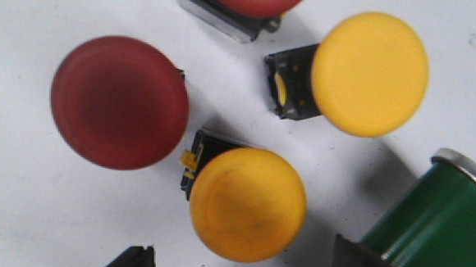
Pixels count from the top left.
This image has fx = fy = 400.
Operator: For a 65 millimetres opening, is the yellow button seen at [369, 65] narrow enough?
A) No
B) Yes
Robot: B)
